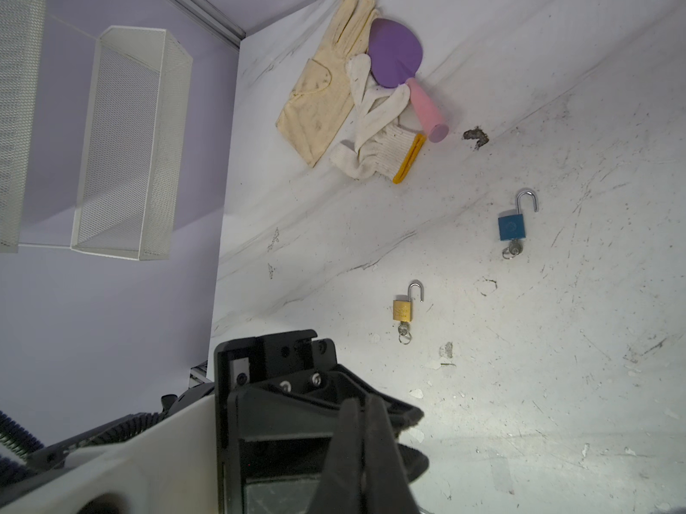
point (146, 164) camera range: 53.5 cm
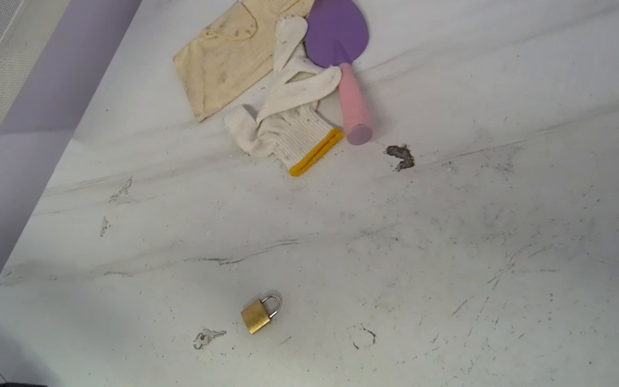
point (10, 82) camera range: 39.6 cm
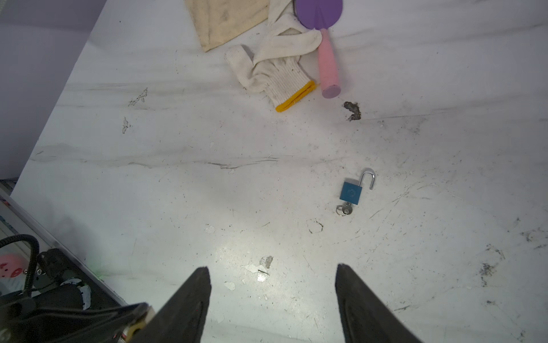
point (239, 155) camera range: 31.1 cm
